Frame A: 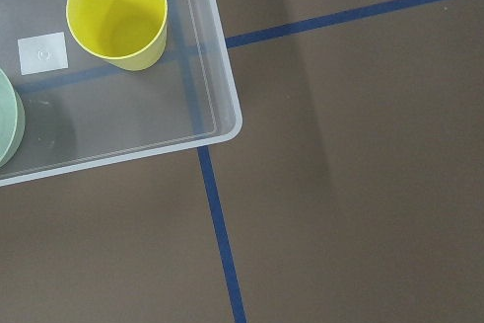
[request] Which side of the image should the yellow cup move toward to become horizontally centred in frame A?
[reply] right
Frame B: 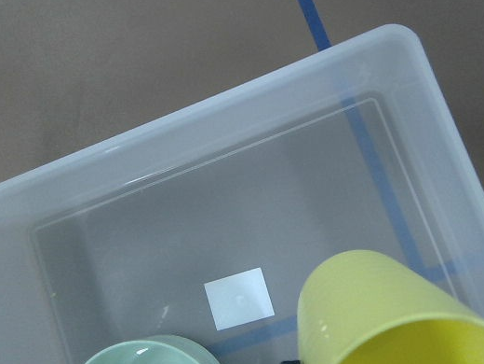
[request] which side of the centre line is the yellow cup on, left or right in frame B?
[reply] right
